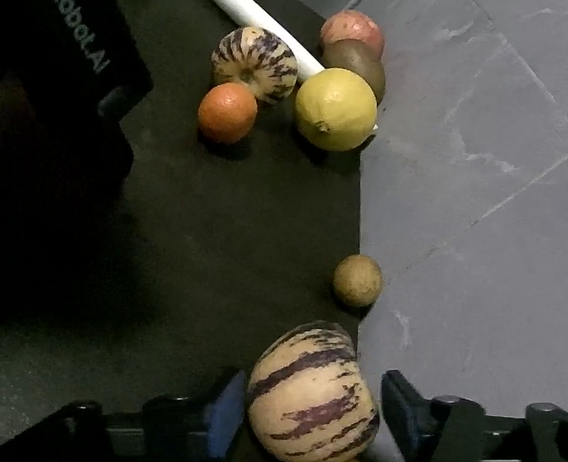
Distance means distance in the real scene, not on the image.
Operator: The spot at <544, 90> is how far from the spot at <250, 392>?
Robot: Around 19.6 cm.
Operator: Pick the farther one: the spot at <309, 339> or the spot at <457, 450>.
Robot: The more distant is the spot at <309, 339>.
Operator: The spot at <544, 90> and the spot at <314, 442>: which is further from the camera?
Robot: That would be the spot at <544, 90>.
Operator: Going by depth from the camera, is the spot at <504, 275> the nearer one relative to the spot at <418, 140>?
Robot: Yes
